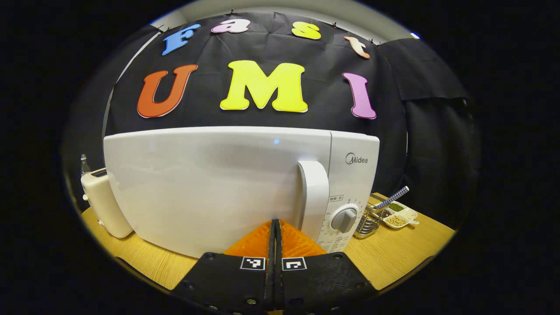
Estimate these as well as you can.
In this photo, of point 301,152 and point 369,241, the more distant one is point 369,241.
In camera coordinates, point 335,232 has a depth of 0.137 m.
The depth at point 230,222 is 0.125 m.
